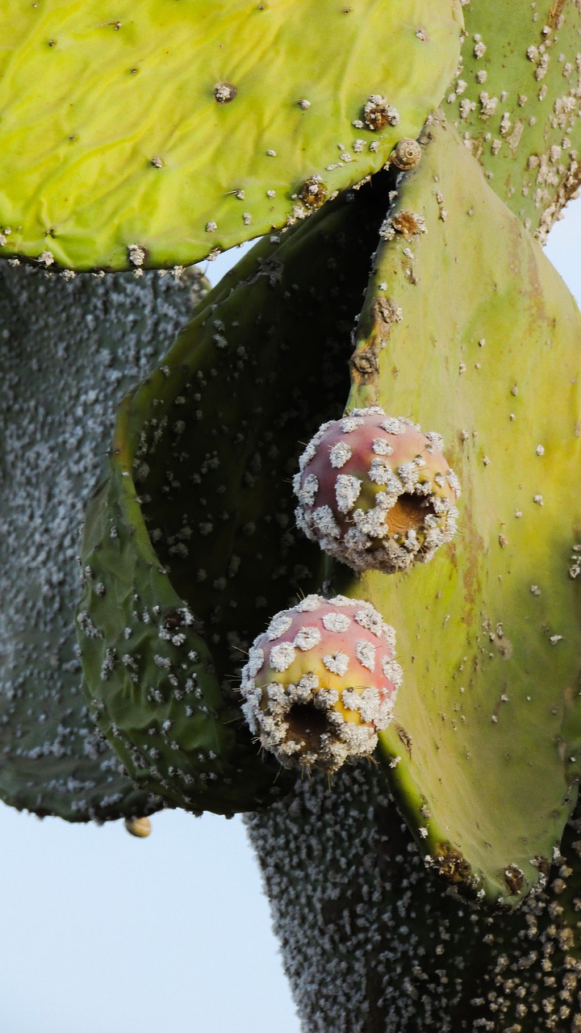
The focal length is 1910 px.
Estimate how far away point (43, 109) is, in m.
0.614
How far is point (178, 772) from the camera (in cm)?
72.8
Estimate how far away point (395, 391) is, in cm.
66.2
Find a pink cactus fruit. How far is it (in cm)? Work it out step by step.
Position in the image: (320, 682)
Edges: (290, 767), (353, 600)
Apparent size = sqrt((353 - 290)**2 + (767 - 600)**2) = 178 px
Physical size ~ 5.5 cm
Distance from the camera = focal length * physical size / apparent size = 1910 * 5.5 / 178 = 59.0 cm
